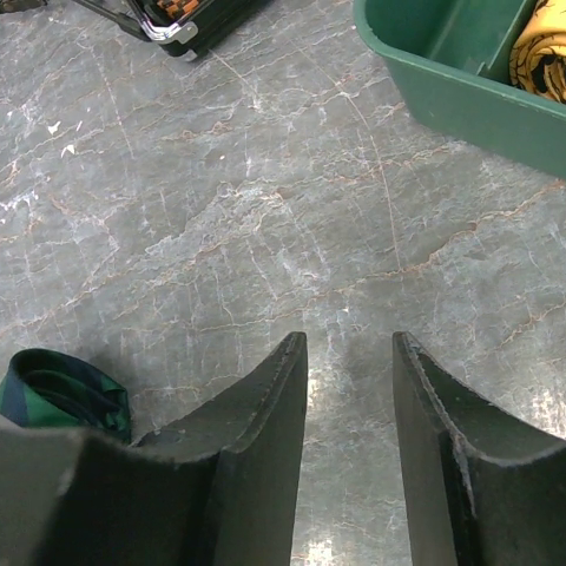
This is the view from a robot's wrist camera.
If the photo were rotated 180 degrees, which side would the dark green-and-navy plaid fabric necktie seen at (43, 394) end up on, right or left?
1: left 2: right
2
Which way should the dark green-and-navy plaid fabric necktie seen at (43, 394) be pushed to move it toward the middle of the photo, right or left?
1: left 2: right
2
